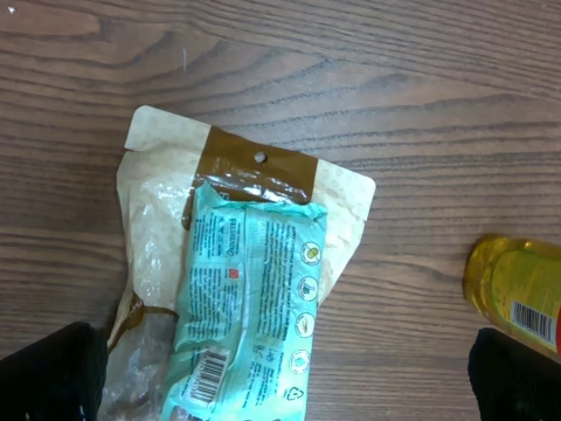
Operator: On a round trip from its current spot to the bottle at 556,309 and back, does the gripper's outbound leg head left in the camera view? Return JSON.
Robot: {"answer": "no"}
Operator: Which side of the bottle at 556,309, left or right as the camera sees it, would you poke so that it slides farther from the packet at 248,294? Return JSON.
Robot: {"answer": "left"}
